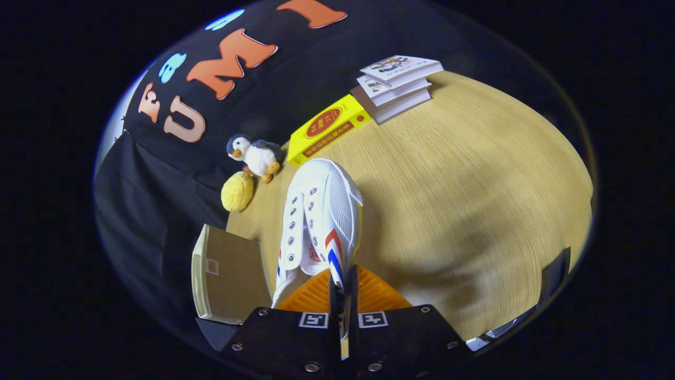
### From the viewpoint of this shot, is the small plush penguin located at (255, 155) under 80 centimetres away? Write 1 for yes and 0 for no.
1

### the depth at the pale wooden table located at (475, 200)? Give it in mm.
184 millimetres

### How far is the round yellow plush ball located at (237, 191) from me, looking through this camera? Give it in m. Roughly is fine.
0.57 metres

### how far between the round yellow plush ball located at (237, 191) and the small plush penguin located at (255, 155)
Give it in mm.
176 millimetres

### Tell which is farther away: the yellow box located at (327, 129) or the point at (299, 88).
the point at (299, 88)

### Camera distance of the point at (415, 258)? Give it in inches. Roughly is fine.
8 inches

